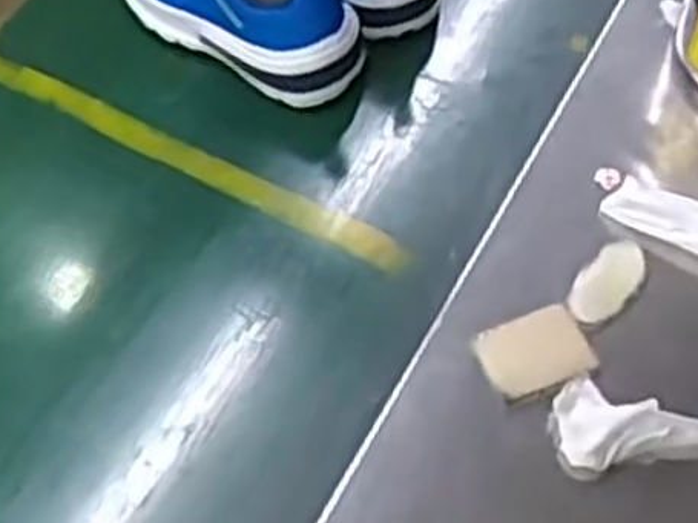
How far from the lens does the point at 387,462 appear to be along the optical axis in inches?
21.81

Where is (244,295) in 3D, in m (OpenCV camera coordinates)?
(-0.059, 0.019, 0.656)

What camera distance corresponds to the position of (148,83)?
29.93 inches

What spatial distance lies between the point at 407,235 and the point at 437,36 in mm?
158

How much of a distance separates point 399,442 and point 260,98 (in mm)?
287

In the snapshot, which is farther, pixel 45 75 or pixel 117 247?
pixel 45 75

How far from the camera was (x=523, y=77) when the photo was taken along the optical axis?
0.735m

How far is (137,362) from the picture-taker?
63.7 cm

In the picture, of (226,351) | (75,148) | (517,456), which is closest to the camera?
(517,456)

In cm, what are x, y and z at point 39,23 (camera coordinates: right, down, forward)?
(-20.8, -16.0, 77.0)

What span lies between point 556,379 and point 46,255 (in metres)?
0.298

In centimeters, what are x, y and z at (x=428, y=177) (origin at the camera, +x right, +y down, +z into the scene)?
(4.9, -5.2, 70.1)

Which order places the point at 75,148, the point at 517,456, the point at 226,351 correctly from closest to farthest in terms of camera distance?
the point at 517,456 < the point at 226,351 < the point at 75,148

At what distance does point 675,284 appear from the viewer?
626 mm

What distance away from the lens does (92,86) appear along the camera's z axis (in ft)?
2.502

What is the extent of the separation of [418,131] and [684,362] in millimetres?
222

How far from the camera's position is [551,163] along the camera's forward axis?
0.660 metres

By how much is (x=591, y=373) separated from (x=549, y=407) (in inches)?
1.15

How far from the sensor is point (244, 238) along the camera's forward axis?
67.8 cm

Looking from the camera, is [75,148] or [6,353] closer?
[6,353]

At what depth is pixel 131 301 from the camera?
2.158 ft

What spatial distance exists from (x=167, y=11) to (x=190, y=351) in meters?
0.234

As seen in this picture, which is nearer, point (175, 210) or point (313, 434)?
point (313, 434)
